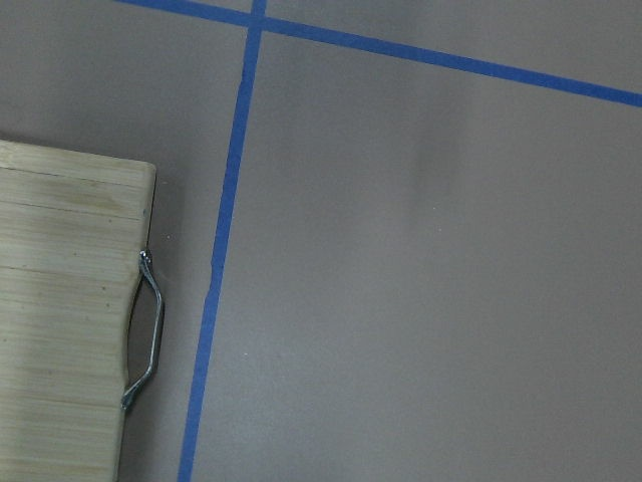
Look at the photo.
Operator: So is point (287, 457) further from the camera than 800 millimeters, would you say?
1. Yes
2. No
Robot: 2
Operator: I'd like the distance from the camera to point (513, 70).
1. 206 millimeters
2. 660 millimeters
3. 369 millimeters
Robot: 3
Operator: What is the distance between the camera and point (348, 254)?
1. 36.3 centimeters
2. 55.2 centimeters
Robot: 1
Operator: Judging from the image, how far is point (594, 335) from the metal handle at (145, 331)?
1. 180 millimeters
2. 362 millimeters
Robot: 2
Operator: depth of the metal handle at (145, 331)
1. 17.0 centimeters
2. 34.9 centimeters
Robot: 2
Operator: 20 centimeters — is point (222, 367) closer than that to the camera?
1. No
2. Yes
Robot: 1
